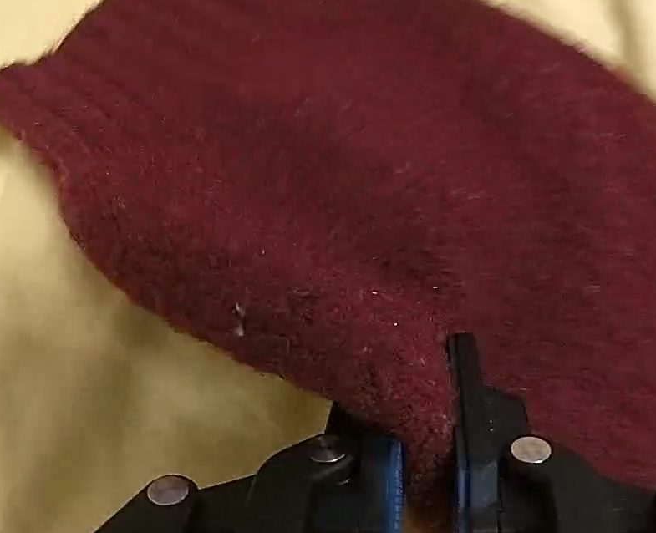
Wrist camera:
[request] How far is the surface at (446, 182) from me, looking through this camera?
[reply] about 15.4 cm
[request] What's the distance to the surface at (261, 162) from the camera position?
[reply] about 15.9 cm
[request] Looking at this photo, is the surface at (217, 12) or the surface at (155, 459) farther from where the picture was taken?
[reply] the surface at (217, 12)
